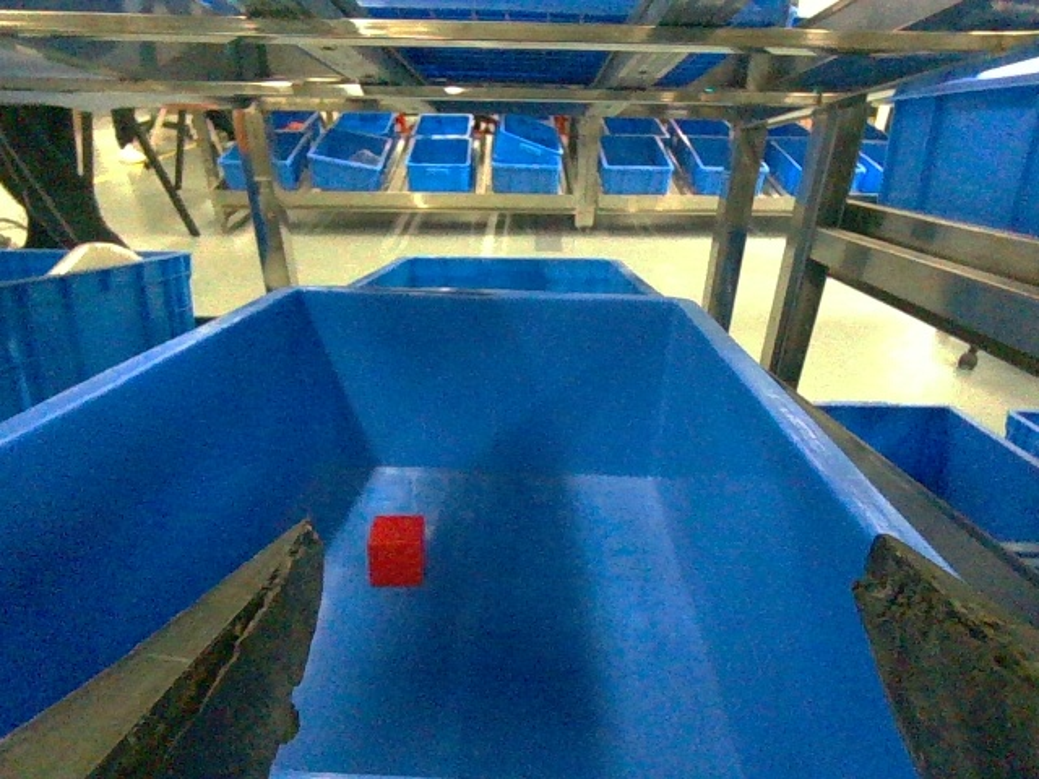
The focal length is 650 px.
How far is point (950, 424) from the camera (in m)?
1.259
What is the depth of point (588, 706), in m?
0.360
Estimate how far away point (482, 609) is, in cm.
42.9
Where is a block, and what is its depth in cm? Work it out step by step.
Pixel: (398, 550)
Edge pixels: (396, 515), (396, 586)
Apparent size = 586 - 515 = 71 px
Actual size ≈ 4.9 cm
Distance from the camera = focal length * actual size / apparent size = 650 * 4.9 / 71 = 44.9 cm
